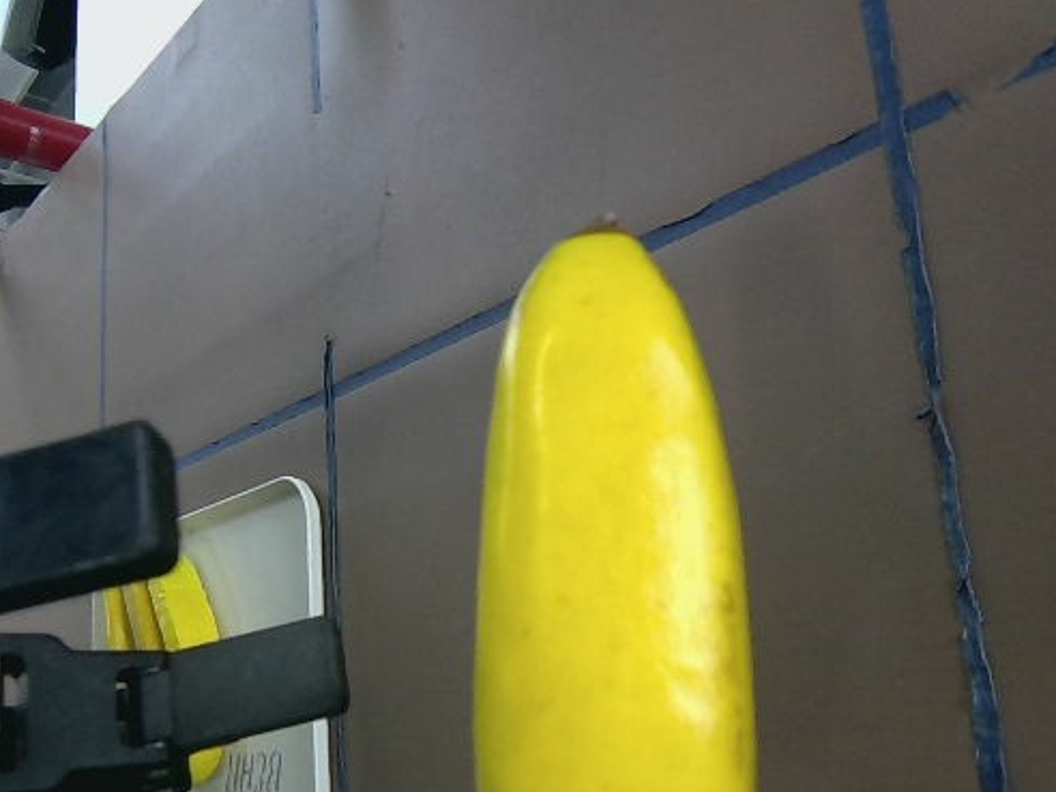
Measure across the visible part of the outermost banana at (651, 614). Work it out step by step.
Actual span ~ 3.6 cm
Edges: (479, 614), (745, 614)
Span in pixels = 745 - 479 = 266 px
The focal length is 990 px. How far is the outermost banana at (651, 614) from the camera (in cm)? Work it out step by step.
Depth = focal length * actual span / span in pixels = 990 * 3.6 / 266 = 13.4 cm
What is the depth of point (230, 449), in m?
0.761
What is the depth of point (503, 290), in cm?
53.9
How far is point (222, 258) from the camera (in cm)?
79.8
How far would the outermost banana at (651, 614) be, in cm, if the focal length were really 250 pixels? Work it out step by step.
Depth = focal length * actual span / span in pixels = 250 * 3.6 / 266 = 3.4 cm
